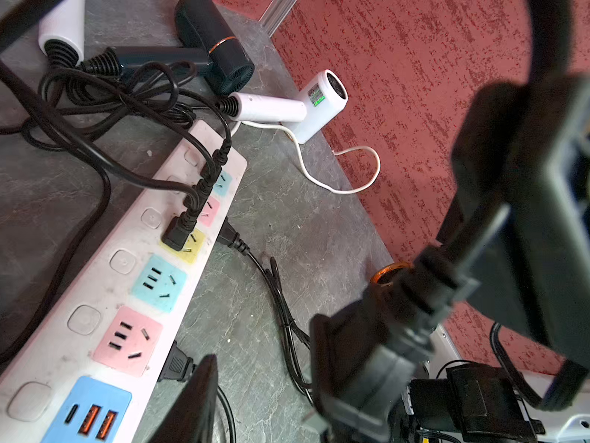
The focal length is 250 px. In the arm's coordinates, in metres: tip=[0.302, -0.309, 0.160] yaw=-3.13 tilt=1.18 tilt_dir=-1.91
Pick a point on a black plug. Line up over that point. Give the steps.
Black plug: at (177, 236)
Spot straight below the gripper: (265, 364)
Offset right in the picture ≈ -0.008 m
Offset up in the picture ≈ 0.098 m
Picture right, in the arm's axes = (cos(yaw), sin(yaw)) = (cos(-3.13), sin(-3.13)) = (-1.000, -0.012)
Picture up, in the arm's axes = (-sin(yaw), cos(yaw)) = (0.012, -1.000)
Move = offset right · picture right + offset up · picture up = -0.008 · (-1.000, -0.012) + 0.098 · (0.012, -1.000) = (0.009, -0.098) m
Goal = tip + move = (0.302, -0.309) + (0.009, -0.098) = (0.311, -0.407) m
Distance to move = √(0.009² + (-0.098)²) = 0.098 m
Lined up already (within 0.02 m)? 0.098 ≥ 0.02, so no
